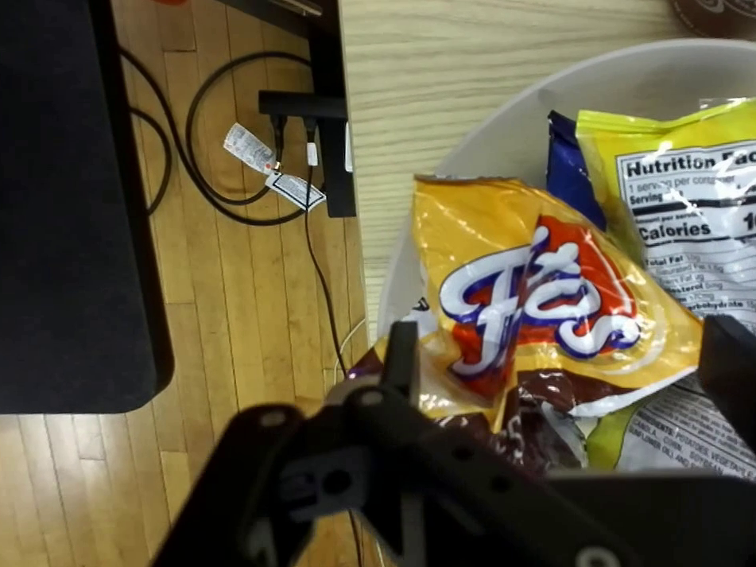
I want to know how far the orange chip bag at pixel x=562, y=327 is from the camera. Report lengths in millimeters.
The camera is 173mm from the orange chip bag at pixel x=562, y=327.

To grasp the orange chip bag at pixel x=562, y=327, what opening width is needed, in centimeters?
I'd say 6.8cm.

